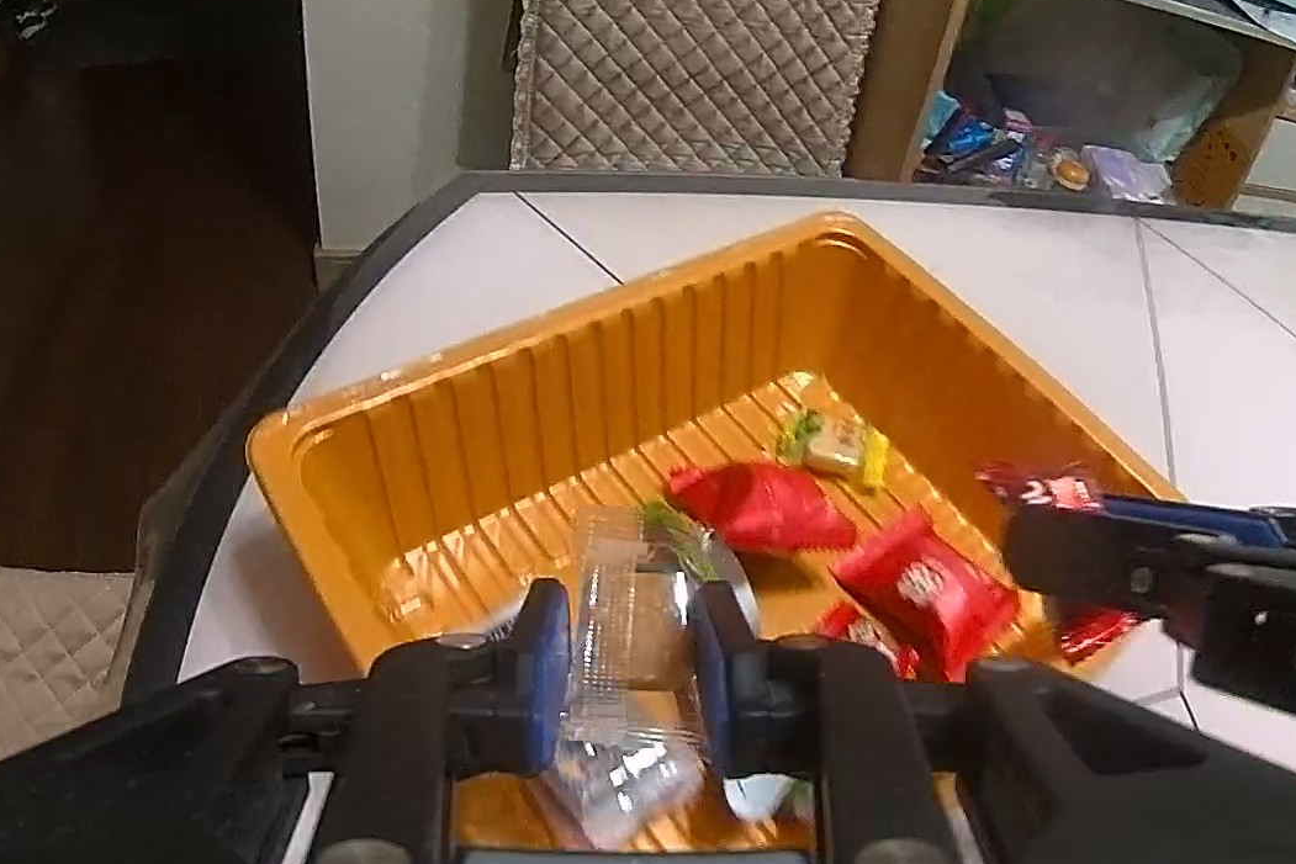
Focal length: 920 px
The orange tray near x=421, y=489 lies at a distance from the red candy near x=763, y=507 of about 12.0 centimeters.
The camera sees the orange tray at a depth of 31.7 centimeters.
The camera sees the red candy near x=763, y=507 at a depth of 31.2 centimeters.
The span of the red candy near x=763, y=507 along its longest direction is 5.8 centimeters.
